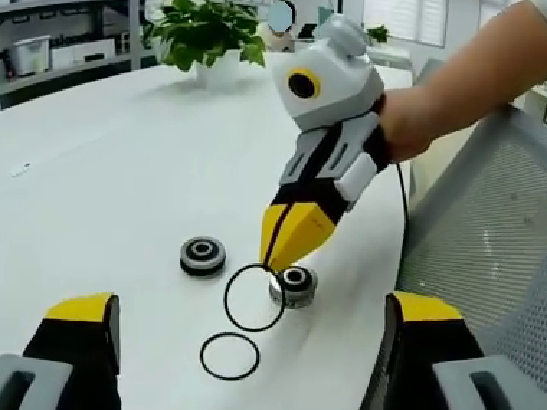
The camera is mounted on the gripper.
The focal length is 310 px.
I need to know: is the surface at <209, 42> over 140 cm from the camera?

no

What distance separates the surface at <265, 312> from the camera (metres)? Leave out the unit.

0.248

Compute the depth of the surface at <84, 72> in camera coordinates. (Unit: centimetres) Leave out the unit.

219.6

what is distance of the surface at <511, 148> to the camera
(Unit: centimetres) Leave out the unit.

23.9

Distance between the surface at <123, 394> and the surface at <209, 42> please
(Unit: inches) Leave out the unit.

34.3

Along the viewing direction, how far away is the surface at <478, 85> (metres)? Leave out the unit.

0.231

